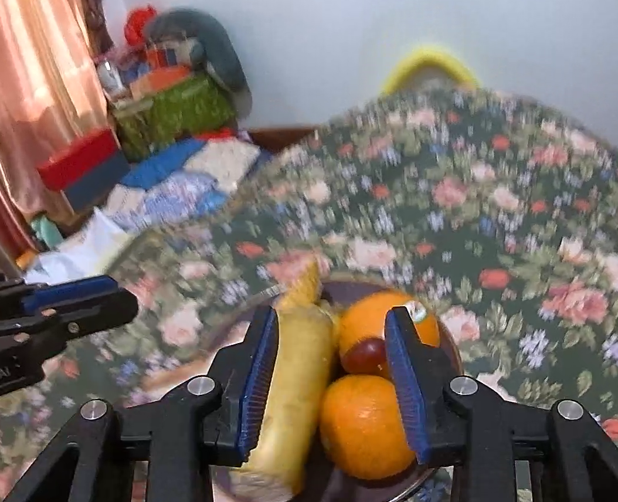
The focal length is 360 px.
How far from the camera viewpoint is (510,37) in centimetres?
99.3

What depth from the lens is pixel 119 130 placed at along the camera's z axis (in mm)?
1543

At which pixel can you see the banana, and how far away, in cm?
(292, 393), 17.4 cm

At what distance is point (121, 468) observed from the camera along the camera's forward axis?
0.201 ft

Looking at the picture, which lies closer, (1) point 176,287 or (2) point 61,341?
(2) point 61,341

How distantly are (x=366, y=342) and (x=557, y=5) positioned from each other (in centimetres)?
136.6

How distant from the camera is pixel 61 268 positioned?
674 millimetres

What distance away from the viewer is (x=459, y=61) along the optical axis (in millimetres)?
1150

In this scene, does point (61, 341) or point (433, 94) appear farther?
point (433, 94)

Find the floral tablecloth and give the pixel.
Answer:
[515,252]

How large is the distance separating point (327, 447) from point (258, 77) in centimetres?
170.7

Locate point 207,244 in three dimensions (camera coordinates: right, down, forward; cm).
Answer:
(-11.8, -0.7, 41.2)

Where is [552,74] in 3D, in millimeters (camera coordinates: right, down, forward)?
(896, -642, 1001)

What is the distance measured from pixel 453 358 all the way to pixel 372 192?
0.275 metres

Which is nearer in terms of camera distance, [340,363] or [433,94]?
[340,363]

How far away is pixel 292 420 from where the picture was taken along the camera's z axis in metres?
0.164

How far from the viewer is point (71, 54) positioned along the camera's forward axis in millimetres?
1317

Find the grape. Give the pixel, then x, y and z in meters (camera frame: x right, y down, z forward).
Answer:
[363, 355], at (0.029, 0.057, 0.192)

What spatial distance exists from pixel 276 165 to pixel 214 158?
16.97 inches

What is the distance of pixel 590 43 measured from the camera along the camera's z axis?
2.745 ft
